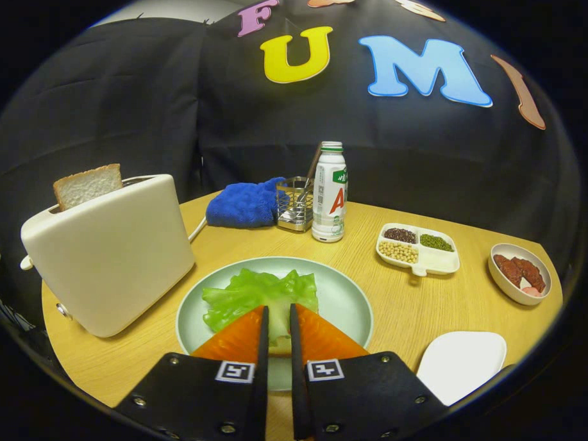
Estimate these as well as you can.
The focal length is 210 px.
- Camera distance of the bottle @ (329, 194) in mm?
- 348 mm
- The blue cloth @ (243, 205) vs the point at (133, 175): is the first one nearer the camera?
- yep
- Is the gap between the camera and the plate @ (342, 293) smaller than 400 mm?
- yep
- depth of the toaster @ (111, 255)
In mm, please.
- 153 mm
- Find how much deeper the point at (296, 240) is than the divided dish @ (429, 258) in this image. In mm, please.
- 110 mm
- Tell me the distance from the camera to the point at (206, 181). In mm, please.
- 994 mm
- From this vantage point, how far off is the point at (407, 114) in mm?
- 399 mm
